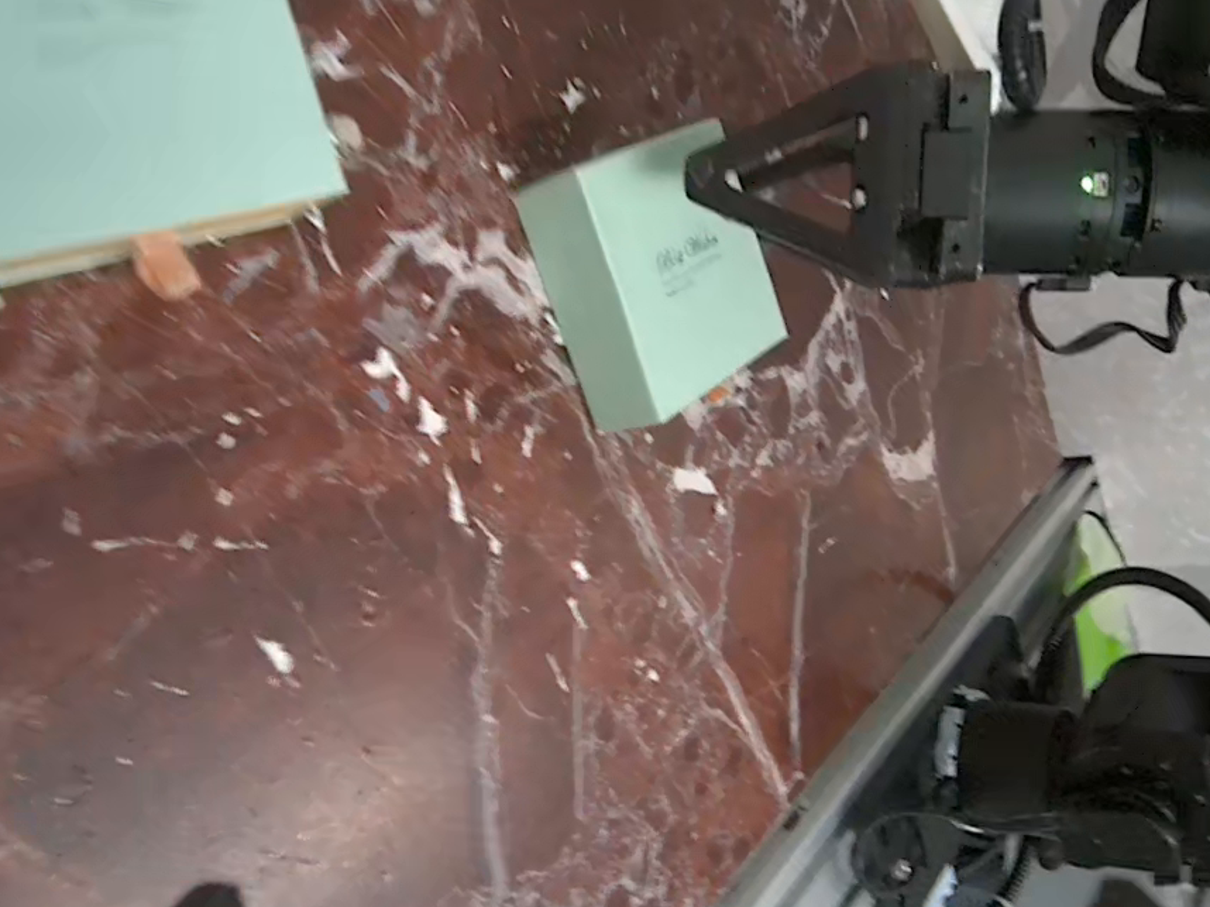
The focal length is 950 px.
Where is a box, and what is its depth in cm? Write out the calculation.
Pixel: (655, 274)
Endpoints: (613, 153), (697, 398)
Apparent size = sqrt((697 - 613)**2 + (398 - 153)**2) = 259 px
Physical size ~ 9.2 cm
Depth = focal length * physical size / apparent size = 950 * 9.2 / 259 = 33.7 cm
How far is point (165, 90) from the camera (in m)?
0.231
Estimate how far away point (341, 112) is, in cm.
30.5
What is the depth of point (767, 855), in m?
0.419
